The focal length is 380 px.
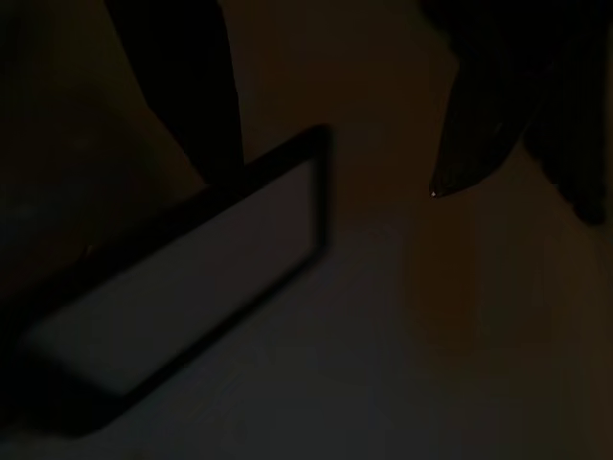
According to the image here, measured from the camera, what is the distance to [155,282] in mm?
113

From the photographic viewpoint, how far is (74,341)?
108 millimetres

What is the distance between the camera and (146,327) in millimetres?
118

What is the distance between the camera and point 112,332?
0.113 metres

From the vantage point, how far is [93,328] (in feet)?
0.357

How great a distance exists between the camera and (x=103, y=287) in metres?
0.104

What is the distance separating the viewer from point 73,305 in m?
0.102

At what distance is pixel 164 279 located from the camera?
0.114 meters
